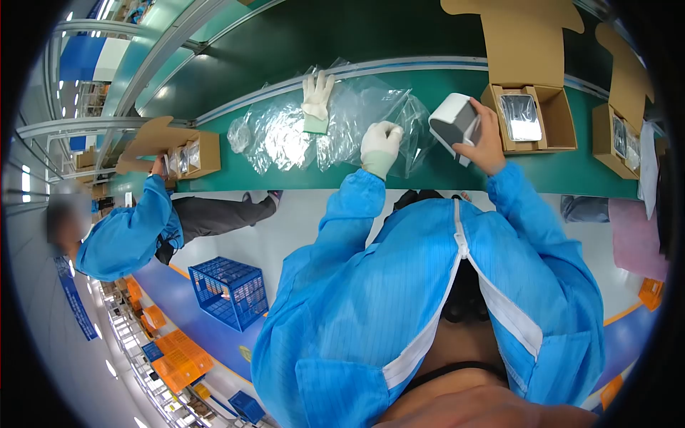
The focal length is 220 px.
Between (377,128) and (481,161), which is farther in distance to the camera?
(377,128)

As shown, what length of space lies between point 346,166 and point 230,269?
1.845 m

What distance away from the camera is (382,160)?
0.389 m

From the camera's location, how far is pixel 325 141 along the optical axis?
1.874ft

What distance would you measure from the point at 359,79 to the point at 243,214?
3.650 ft

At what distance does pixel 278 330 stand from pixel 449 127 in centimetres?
38.8

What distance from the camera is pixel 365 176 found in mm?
387

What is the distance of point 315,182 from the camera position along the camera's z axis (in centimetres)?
61.3

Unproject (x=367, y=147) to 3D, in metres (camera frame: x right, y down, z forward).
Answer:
(0.053, -0.106, 0.395)

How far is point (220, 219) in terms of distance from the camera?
3.885 feet

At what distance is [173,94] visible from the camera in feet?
3.155

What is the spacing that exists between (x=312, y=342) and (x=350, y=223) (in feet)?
0.748

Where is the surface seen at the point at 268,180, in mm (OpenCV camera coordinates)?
(-230, -79, 683)

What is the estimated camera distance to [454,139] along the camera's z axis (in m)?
0.342

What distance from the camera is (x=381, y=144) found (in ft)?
1.267

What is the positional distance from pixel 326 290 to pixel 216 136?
0.787 m

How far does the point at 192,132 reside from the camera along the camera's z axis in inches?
27.15

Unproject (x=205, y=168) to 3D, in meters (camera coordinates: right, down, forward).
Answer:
(-0.499, -0.135, 0.699)

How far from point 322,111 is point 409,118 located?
0.228 m
